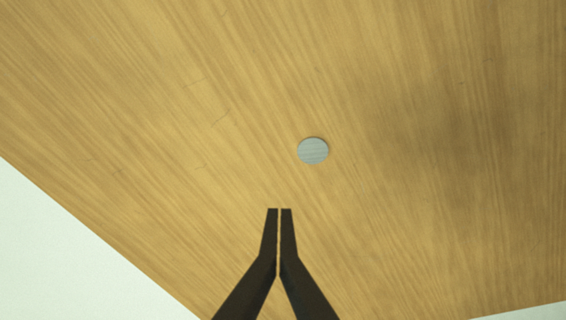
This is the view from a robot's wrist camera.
I'm checking: the coin at (x=312, y=150) further than 100 mm from the camera? Format: JSON -> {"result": true}
How much more depth does the surface at (x=383, y=241) have than the surface at (x=506, y=119) in mm? Format: JSON -> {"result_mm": 56}
Can you estimate how far the surface at (x=144, y=116) is from the coin at (x=312, y=150) in mm? Format: JSON -> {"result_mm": 98}
How far does the camera sit from the surface at (x=445, y=301) in mm? Format: JSON -> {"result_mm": 251}
Distance of the surface at (x=144, y=116) from the lens in mm? Format: JSON -> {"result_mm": 163}
Give the 3D distance separating the surface at (x=19, y=131) and the surface at (x=328, y=226). Answer in mm. Format: JSON -> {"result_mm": 203}
In terms of distance to the camera, which is greater: the surface at (x=19, y=131) or the surface at (x=340, y=45)? Format: JSON -> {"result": "surface at (x=19, y=131)"}
